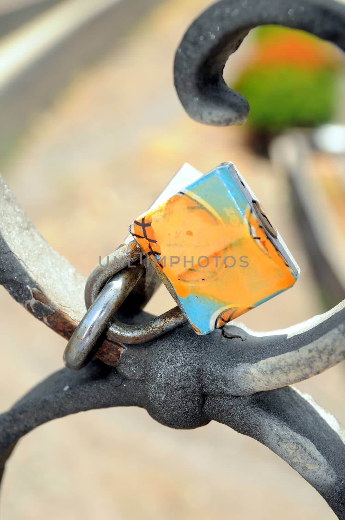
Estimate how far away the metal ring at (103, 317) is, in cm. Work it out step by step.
Endpoints: (131, 266), (66, 367)
Actual size ~ 3.6 cm
Apparent size = sqrt((131 - 66)**2 + (367 - 266)**2) = 120 px
Focal length ~ 1570 px
Distance = focal length * actual size / apparent size = 1570 * 3.6 / 120 = 47.1 cm
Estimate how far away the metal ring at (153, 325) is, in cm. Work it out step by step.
Endpoints: (106, 335), (186, 319)
Actual size ~ 2.5 cm
Apparent size = sqrt((186 - 106)**2 + (335 - 319)**2) = 82 px
Distance = focal length * actual size / apparent size = 1570 * 2.5 / 82 = 47.9 cm
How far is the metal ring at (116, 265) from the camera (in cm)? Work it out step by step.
Endpoints: (86, 309), (146, 258)
Actual size ~ 2.3 cm
Apparent size = sqrt((146 - 86)**2 + (309 - 258)**2) = 79 px
Distance = focal length * actual size / apparent size = 1570 * 2.3 / 79 = 45.7 cm
